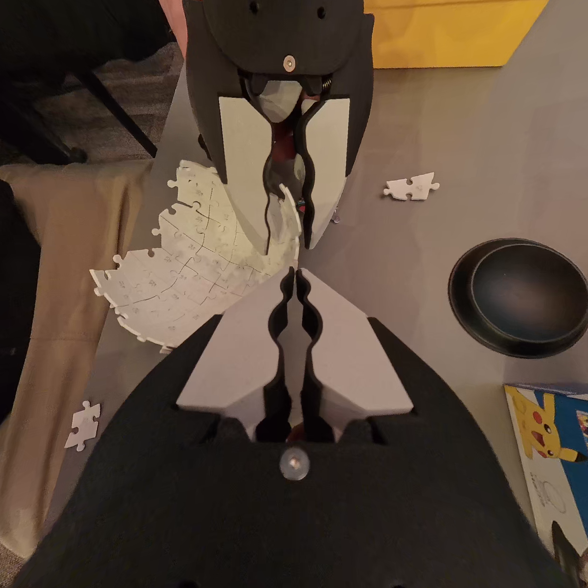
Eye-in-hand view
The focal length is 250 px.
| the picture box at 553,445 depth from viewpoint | 13.5 centimetres. |
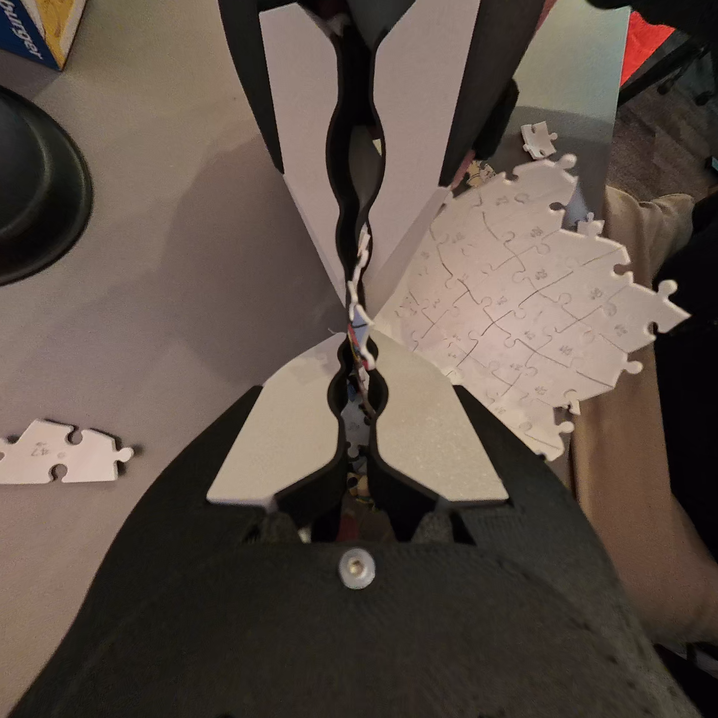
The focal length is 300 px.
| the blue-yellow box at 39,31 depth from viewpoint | 12.0 centimetres. |
